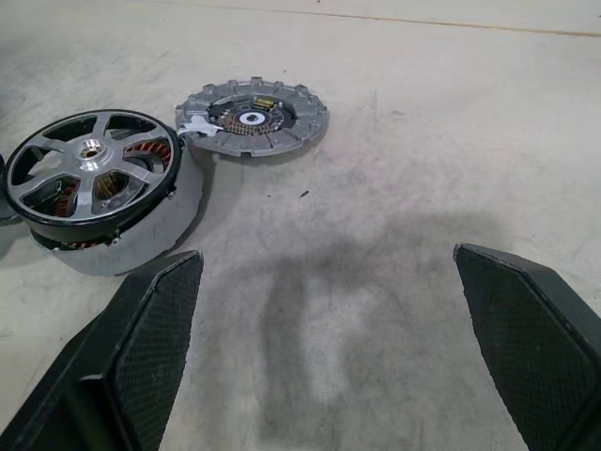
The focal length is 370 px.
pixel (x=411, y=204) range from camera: 17.1cm.
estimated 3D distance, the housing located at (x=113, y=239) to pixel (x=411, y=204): 13.5cm.
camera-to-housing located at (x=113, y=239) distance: 16.5cm.
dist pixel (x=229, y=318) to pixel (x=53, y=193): 10.3cm.
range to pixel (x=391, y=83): 22.3cm.
